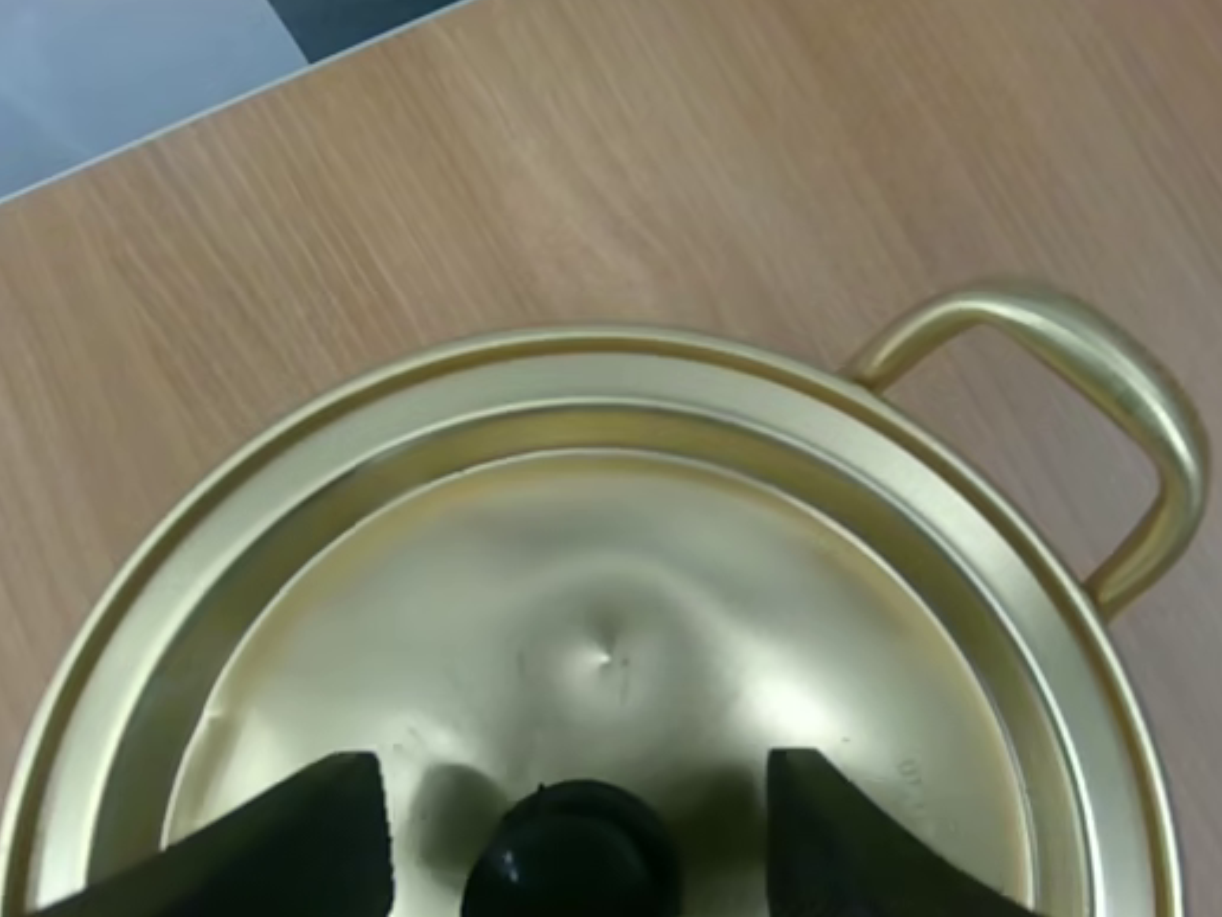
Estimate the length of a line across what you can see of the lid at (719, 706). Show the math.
True size: about 16.1 cm
Edges: (35, 718), (1134, 699)
Apparent size = sqrt((1134 - 35)^2 + (718 - 699)^2) = 1099 px
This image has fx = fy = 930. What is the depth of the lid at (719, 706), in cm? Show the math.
Depth = focal length * true size / apparent size = 930 * 16.1 / 1099 = 13.6 cm
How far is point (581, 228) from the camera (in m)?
0.23
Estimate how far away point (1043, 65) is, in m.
0.23
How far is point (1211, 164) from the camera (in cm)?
22.9
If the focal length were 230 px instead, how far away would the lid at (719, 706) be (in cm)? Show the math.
Depth = focal length * true size / apparent size = 230 * 16.1 / 1099 = 3.4 cm
